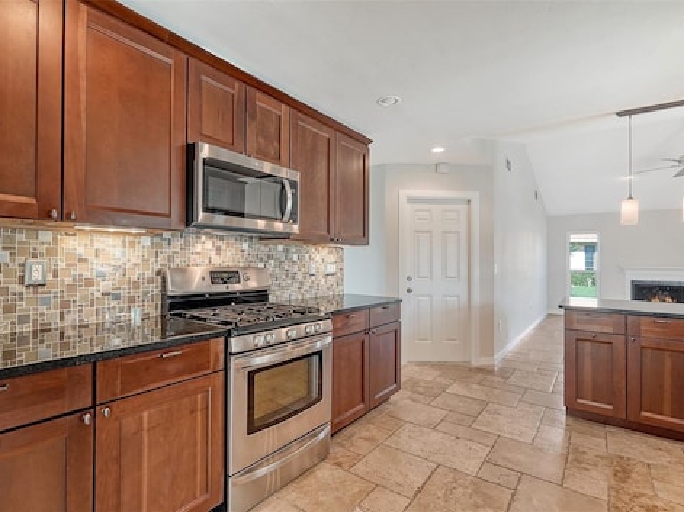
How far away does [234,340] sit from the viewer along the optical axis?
1.84 meters

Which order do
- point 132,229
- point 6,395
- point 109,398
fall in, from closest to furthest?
point 6,395
point 109,398
point 132,229

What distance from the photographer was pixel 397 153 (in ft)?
13.7

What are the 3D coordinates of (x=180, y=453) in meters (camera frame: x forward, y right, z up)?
(1.65, -0.71, -0.87)

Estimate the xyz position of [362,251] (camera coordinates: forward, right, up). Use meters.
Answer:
(4.77, 0.25, 0.06)

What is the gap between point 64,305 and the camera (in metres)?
1.78

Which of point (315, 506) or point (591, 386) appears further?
point (591, 386)

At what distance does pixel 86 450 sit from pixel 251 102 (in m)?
1.93

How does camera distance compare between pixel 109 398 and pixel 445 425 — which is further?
pixel 445 425

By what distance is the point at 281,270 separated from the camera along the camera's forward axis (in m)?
3.00

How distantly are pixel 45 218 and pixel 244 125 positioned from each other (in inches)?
45.8

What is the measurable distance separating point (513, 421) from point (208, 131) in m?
3.04

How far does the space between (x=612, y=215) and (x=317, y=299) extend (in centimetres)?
744

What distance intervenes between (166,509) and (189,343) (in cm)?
70

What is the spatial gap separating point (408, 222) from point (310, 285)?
1902 mm

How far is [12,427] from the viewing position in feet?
3.86

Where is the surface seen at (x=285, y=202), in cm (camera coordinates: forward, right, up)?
(243, -37, 35)

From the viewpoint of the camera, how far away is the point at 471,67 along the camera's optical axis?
230 cm

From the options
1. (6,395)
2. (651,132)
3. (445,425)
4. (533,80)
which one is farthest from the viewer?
(651,132)

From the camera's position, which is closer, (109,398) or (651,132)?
(109,398)

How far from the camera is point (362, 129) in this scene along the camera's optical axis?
338cm

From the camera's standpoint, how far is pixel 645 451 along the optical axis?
8.46 ft

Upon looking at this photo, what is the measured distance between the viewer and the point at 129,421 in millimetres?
1470
